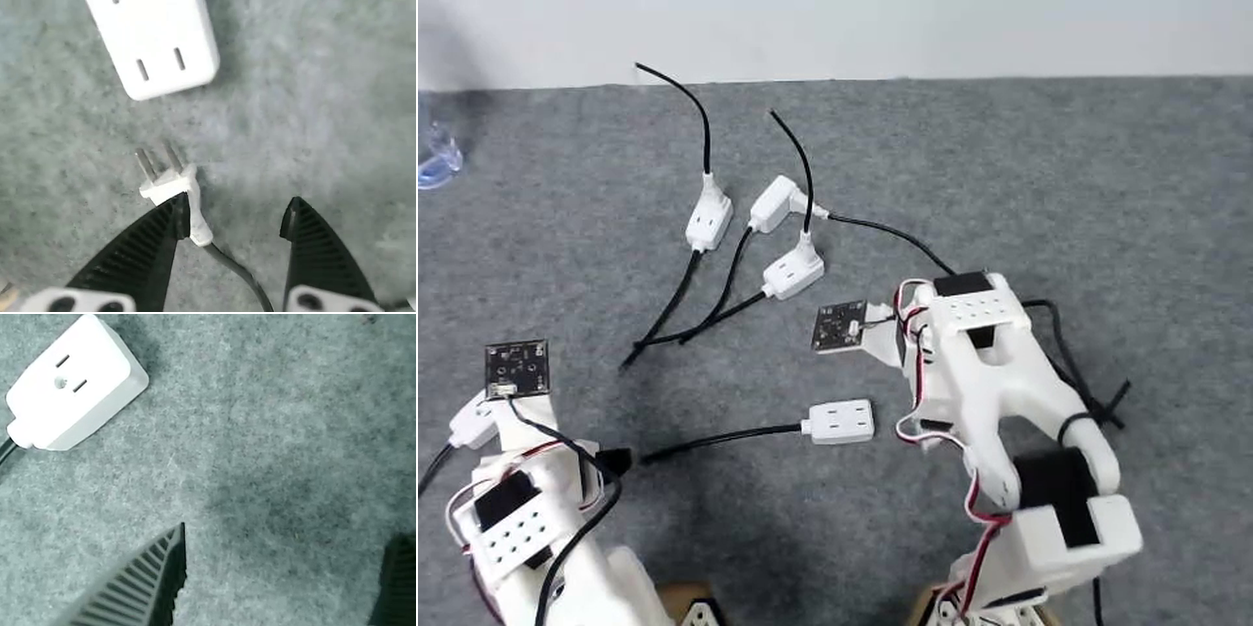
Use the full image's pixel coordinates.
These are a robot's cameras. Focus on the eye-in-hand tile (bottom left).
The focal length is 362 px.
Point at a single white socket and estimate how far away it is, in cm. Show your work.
Location: (73, 384)
Edge pixels: (11, 438), (124, 343)
Span in the image = √((124 - 11)² + (438 - 343)²) = 148 px
Actual span ≈ 4.8 cm
Distance = focal length × actual span / span in the image = 362 × 4.8 / 148 = 11.7 cm
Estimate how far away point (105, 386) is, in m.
0.107
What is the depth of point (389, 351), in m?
0.112
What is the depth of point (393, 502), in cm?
11.2
